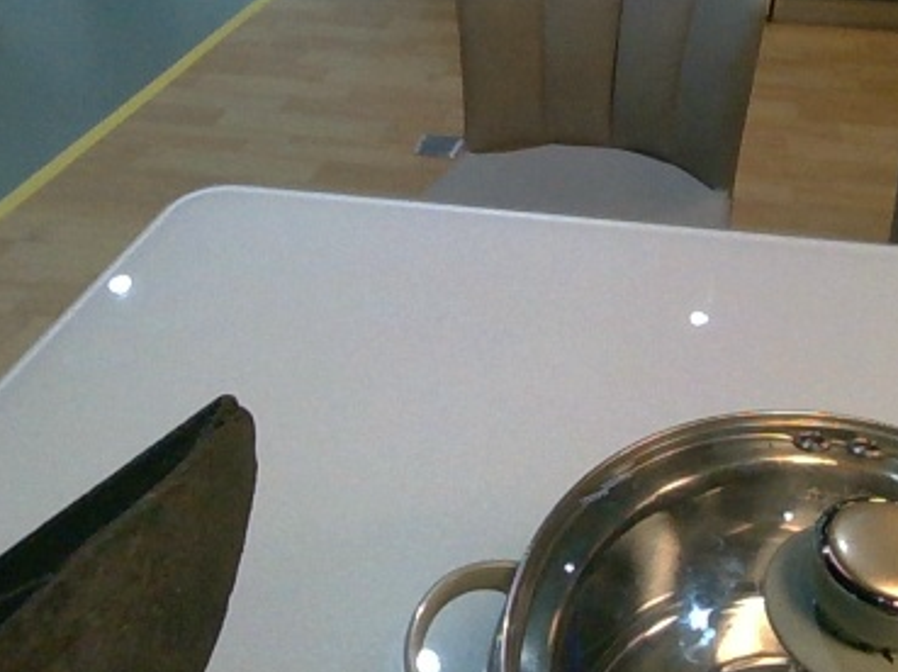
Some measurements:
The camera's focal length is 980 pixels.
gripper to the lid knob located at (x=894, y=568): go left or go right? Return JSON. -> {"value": "right"}
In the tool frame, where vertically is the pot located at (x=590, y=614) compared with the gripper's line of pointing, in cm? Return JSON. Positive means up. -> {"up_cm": -23.5}
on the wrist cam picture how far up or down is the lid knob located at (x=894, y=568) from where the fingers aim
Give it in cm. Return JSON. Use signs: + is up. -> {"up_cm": -15.7}
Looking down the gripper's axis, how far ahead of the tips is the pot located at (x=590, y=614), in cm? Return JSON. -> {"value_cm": 16.7}
